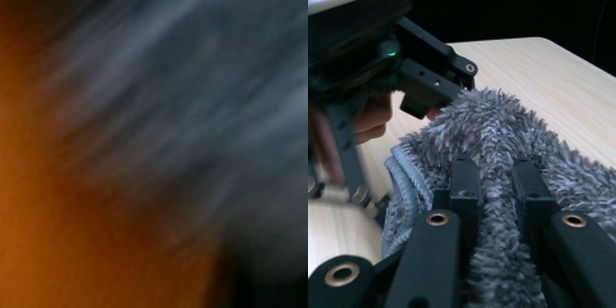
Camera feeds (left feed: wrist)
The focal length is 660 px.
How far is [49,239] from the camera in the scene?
0.077 meters

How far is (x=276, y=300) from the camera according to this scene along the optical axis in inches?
3.47

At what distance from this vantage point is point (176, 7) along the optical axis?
7.4 cm

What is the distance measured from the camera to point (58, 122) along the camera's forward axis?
0.075 metres

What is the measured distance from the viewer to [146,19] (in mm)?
76

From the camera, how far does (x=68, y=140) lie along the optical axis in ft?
0.247

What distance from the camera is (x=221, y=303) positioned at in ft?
0.291

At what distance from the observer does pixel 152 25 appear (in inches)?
3.02

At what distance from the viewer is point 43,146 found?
0.248 feet
